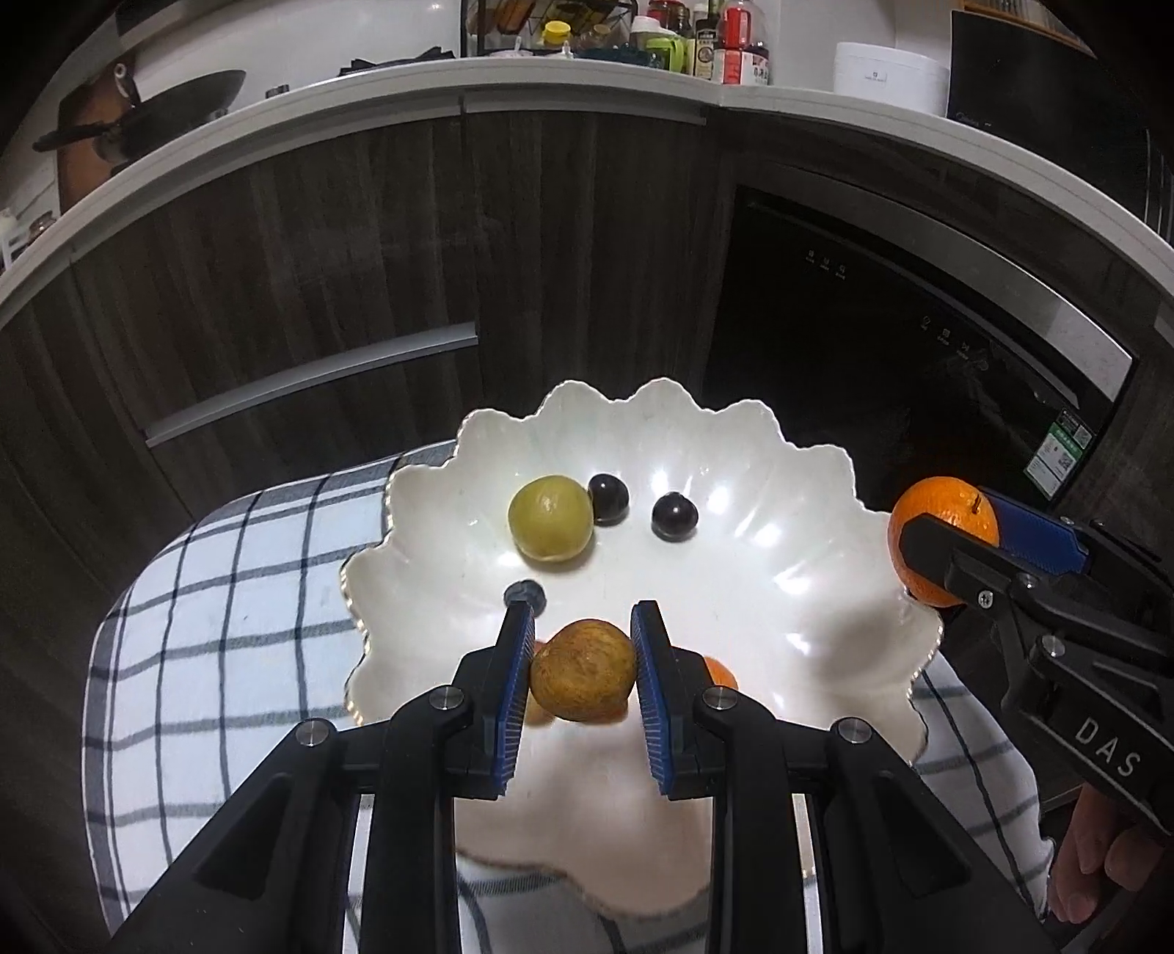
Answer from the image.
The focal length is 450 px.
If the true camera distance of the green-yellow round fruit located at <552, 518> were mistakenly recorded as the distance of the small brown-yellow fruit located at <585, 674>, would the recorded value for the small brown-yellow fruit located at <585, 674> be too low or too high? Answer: too high
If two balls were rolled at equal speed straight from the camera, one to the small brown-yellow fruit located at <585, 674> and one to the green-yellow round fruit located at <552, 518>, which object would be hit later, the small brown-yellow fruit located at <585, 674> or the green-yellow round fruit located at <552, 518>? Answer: the green-yellow round fruit
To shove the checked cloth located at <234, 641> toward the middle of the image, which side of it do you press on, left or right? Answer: left
